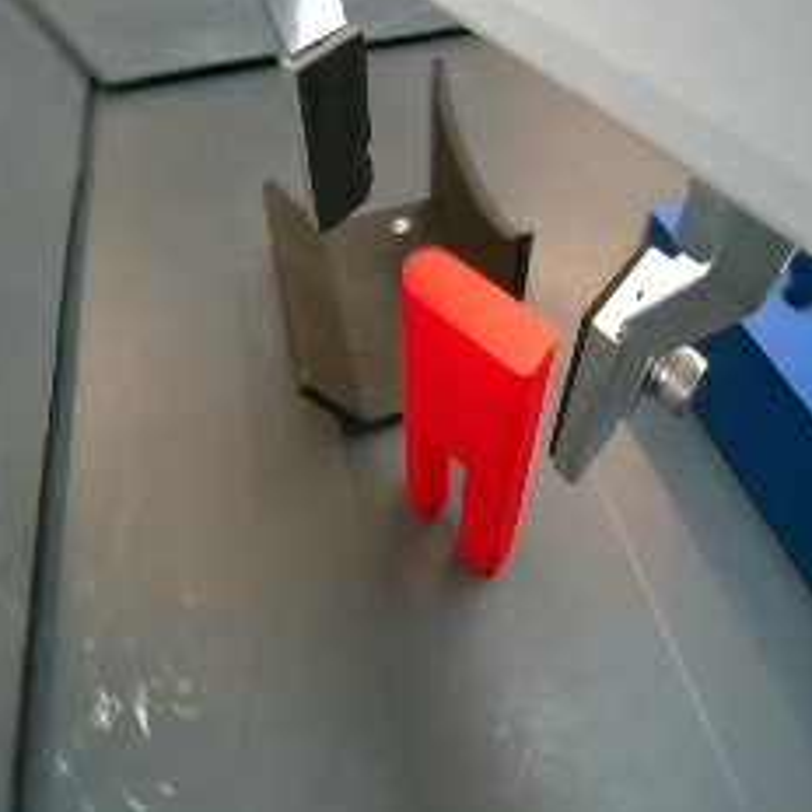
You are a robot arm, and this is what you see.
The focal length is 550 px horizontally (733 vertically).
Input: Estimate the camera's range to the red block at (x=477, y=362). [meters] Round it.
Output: 0.17m
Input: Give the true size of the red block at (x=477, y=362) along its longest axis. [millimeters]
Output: 103mm
